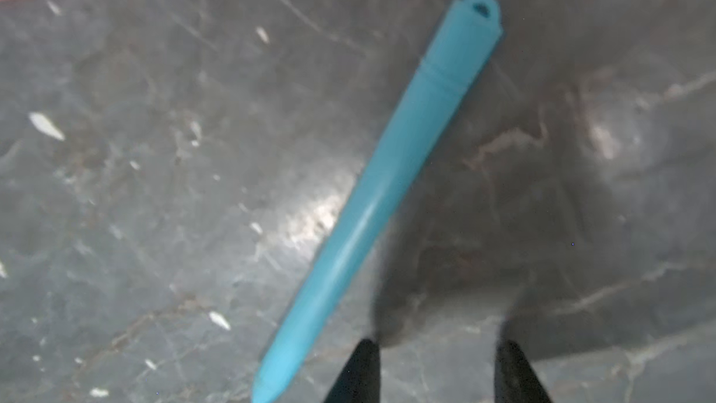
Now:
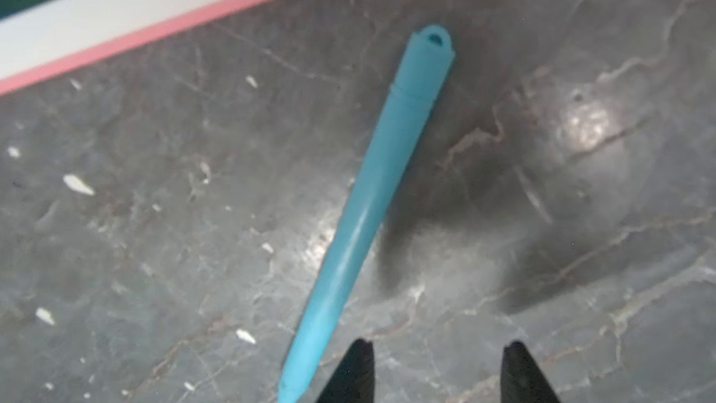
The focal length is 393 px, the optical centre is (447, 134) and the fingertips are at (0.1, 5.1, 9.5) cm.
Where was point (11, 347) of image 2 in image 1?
out of view
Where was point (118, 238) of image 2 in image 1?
[86, 193]
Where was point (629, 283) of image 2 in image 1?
[655, 324]
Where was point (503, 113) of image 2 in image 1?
[550, 114]
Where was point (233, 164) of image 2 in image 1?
[229, 129]
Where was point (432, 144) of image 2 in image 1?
[461, 138]
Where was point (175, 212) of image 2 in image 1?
[155, 173]
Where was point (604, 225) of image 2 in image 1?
[641, 257]
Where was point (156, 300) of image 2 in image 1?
[123, 267]
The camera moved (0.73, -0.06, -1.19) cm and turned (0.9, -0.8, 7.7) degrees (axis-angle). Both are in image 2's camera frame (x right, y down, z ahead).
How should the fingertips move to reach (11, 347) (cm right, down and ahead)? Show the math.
In image 1: out of view, so can't triangulate
Depth by eye: about 12.1 cm
Right of the camera: about -13.5 cm
Down from the camera: about 6.2 cm
Offset = (right, down, depth) - fingertips = (-13.5, 6.2, 12.1) - (0.1, 5.1, 9.5) = (-13.6, 1.1, 2.6) cm
Is that point where the fingertips would close? no
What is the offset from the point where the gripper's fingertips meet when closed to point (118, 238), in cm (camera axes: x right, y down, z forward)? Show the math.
In image 1: (86, 193)
Lens distortion: small
Corrected for the turn = (86, 193) rotated by (-0.9, 0.8, -7.7) degrees = (106, 246)
Disparity in x = 106 - 118 = -12 px
Pixels from centre = 106 - 447 = -341 px
Depth = (focal length * move right - pixels from centre * move ahead) / disparity = (393 * 0.73 - (-341) * (-1.19)) / (-12) = (286.89 - 405.79) / (-12) = -118.9 / (-12) = 9.9 cm
Right of the camera = (x - centre x) * depth / focal length = (118 - 447) * 9.9 / 393 = -8.3 cm
Down from the camera = (y - centre y) * depth / focal length = (238 - 134) * 9.9 / 393 = 2.6 cm
Offset = (right, down, depth) - fingertips = (-8.3, 2.6, 9.9) - (0.1, 5.1, 9.5) = (-8.4, -2.5, 0.4) cm
Is that point where the fingertips would close? no
